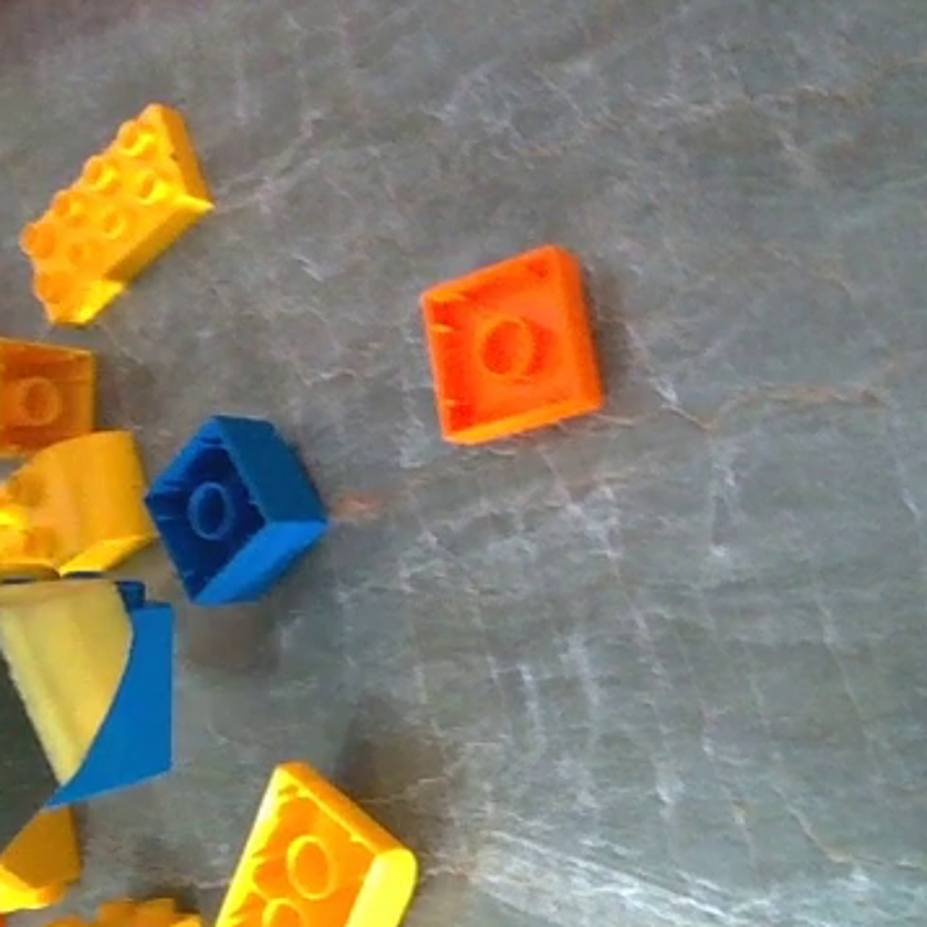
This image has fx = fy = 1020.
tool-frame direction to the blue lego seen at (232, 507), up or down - down
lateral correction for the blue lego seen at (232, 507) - left
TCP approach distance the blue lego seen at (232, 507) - 13 cm
